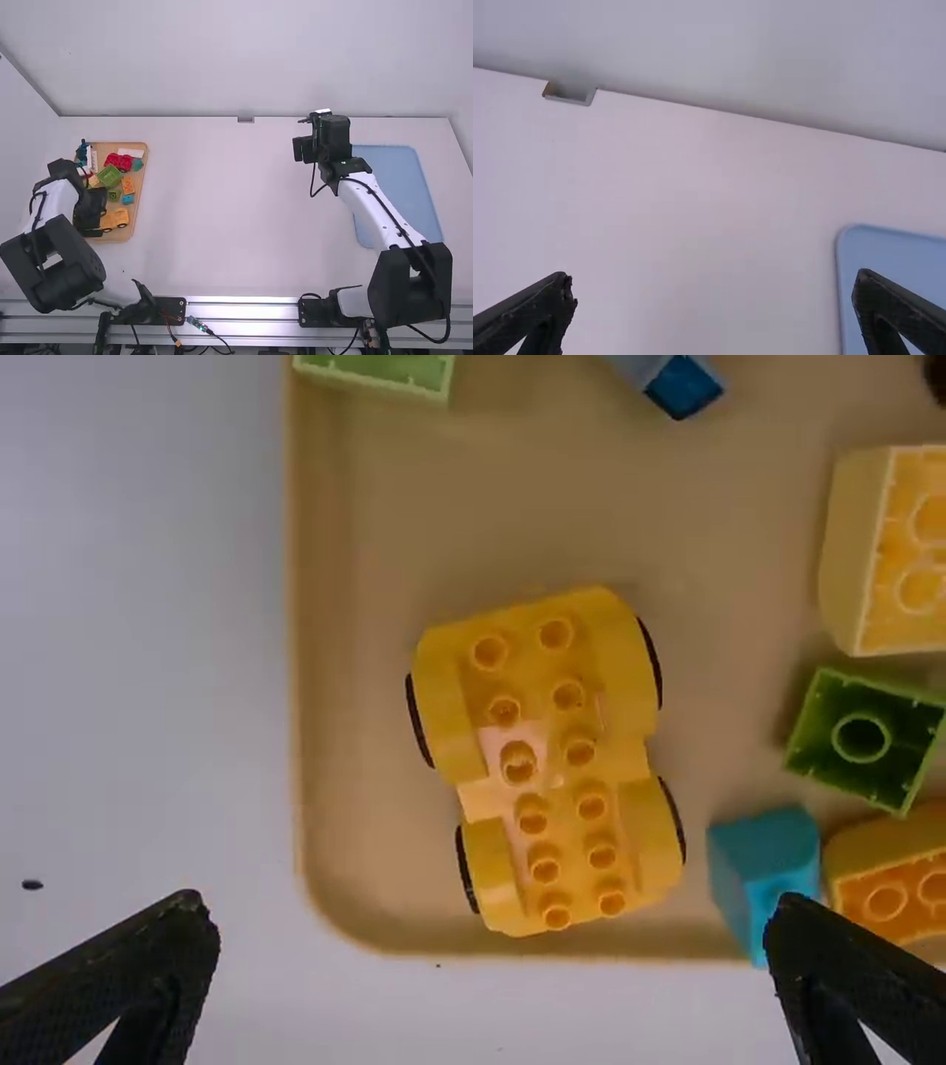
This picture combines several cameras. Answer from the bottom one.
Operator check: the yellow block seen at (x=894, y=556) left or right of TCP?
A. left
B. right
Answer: B
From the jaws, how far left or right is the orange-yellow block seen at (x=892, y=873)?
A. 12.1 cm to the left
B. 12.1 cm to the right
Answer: B
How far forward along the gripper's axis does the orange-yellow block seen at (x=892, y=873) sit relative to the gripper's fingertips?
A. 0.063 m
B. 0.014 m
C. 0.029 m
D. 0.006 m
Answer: A
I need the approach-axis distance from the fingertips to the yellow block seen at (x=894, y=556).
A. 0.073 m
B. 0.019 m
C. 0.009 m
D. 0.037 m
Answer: A
